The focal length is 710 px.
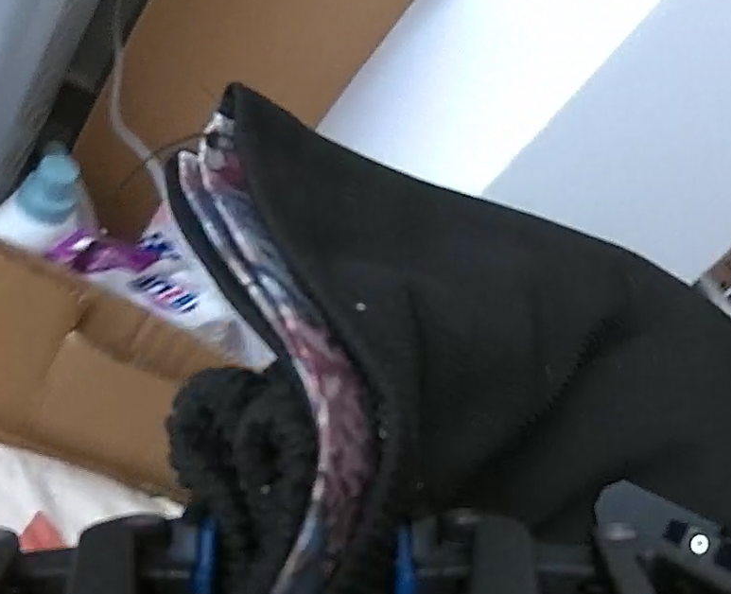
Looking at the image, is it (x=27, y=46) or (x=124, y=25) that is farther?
(x=124, y=25)

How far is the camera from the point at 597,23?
0.442 m

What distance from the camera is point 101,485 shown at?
0.629m

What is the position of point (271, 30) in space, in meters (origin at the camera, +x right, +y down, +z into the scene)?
(-0.099, -0.296, 0.732)

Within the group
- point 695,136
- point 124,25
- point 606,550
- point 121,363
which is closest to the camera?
point 606,550

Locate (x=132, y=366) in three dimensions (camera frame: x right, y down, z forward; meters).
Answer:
(-0.213, 0.063, 0.616)

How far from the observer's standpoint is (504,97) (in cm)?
50.7

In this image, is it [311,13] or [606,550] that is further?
[311,13]

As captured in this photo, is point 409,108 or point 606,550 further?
point 409,108

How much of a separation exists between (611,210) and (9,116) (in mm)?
517

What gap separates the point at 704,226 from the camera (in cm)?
51.6

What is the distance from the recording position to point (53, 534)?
566 millimetres

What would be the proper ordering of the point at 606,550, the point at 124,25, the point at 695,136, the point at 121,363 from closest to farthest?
1. the point at 606,550
2. the point at 695,136
3. the point at 121,363
4. the point at 124,25

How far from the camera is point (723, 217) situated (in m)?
0.510

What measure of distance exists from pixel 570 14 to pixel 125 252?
42.2cm

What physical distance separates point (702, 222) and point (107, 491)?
23.06 inches

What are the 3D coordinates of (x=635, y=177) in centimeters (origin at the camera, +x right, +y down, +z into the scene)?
(20.2, -8.9, 49.0)

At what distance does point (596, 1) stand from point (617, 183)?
0.135m

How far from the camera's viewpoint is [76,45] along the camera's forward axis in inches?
28.44

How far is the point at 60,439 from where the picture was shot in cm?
67.7

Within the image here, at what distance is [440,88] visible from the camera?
590 millimetres

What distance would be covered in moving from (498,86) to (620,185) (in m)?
0.120

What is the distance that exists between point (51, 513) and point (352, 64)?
22.32 inches
